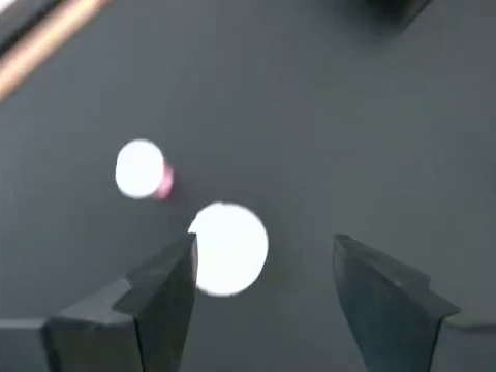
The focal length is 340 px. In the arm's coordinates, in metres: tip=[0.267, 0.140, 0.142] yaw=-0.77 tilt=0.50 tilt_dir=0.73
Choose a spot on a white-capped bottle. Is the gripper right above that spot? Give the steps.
White-capped bottle: pixel (229, 248)
Going straight down, the gripper lands at: (248, 243)
Offset right in the image ≈ -0.011 m
Offset up in the image ≈ -0.003 m
Image right, in the arm's axes = (cos(yaw), sin(yaw)) = (cos(-0.77), sin(-0.77)) = (0.718, -0.696)
Image up, in the arm's axes = (-sin(yaw), cos(yaw)) = (0.696, 0.718)
Move = offset right · image right + offset up · image up = -0.011 · (0.718, -0.696) + (-0.003) · (0.696, 0.718) = (-0.010, 0.006) m
Goal = tip + move = (0.267, 0.140) + (-0.010, 0.006) = (0.257, 0.146) m
Length of the move = √((-0.010)² + 0.006²) = 0.012 m
Lined up (within 0.02 m)? 0.012 < 0.02, so yes
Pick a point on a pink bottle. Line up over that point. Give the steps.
Pink bottle: pixel (142, 171)
Going straight down, the gripper lands at: (248, 243)
Offset right in the image ≈ -0.061 m
Offset up in the image ≈ 0.041 m
Image right, in the arm's axes = (cos(yaw), sin(yaw)) = (cos(-0.77), sin(-0.77)) = (0.718, -0.696)
Image up, in the arm's axes = (-sin(yaw), cos(yaw)) = (0.696, 0.718)
Move = offset right · image right + offset up · image up = -0.061 · (0.718, -0.696) + 0.041 · (0.696, 0.718) = (-0.015, 0.072) m
Goal = tip + move = (0.267, 0.140) + (-0.015, 0.072) = (0.252, 0.212) m
Length of the move = √((-0.015)² + 0.072²) = 0.074 m
Lined up to begin with (within 0.02 m)? 0.074 ≥ 0.02, so no
